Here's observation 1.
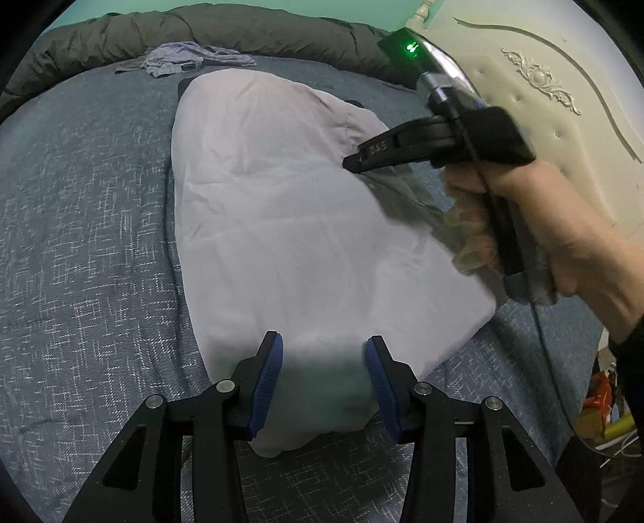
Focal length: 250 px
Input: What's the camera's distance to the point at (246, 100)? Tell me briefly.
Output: Approximately 17.9 centimetres.
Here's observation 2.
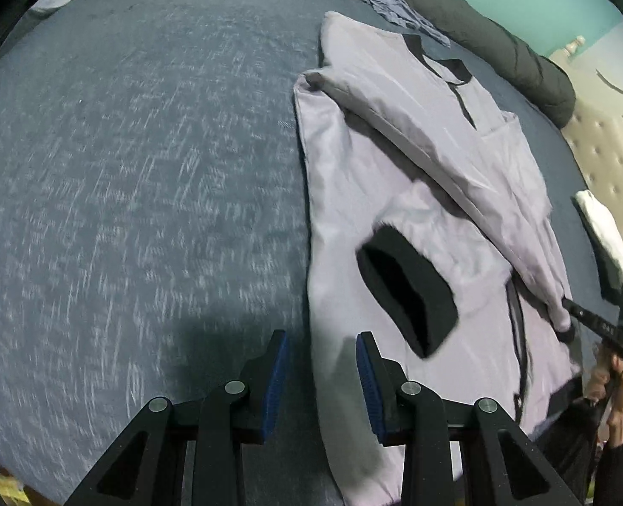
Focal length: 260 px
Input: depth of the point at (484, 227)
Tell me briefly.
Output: I'd say 23.5 centimetres.
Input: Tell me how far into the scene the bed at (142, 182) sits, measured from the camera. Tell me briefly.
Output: Somewhere near 16.3 centimetres.
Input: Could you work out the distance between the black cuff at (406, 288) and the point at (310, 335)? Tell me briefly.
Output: Close to 7.5 centimetres.
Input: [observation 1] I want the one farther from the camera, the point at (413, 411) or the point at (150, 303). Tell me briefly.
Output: The point at (150, 303) is further away.
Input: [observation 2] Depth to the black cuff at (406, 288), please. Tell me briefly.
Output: Maybe 17.8 centimetres.
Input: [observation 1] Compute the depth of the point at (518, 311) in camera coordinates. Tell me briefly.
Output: Somewhere near 24.5 centimetres.
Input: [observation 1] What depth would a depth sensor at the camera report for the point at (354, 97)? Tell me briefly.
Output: Estimated at 45.5 centimetres.
